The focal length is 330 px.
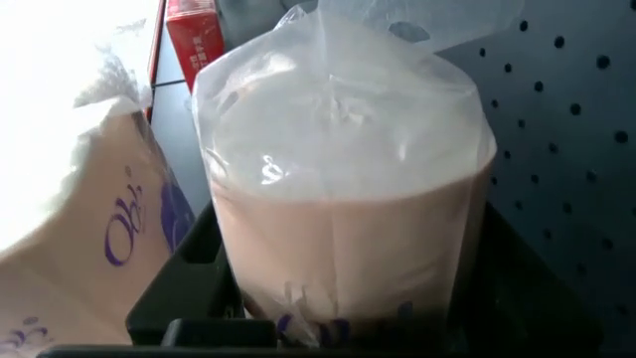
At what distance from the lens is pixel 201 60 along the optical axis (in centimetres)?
43.0

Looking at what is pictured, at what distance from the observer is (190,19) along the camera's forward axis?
397 mm

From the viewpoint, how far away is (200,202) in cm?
34.5

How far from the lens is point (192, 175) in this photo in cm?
38.0

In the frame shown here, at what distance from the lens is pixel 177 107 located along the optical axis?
493mm
